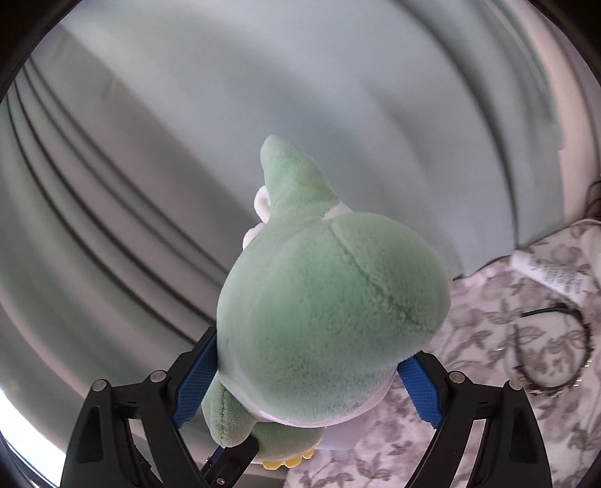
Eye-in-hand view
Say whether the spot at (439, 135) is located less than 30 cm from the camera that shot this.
Yep.
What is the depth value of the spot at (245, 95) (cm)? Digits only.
18.5
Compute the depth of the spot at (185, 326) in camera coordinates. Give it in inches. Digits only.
13.8
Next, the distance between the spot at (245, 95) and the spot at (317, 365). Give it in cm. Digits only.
24.2
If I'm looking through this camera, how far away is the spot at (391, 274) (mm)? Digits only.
61
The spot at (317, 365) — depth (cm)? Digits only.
6.6
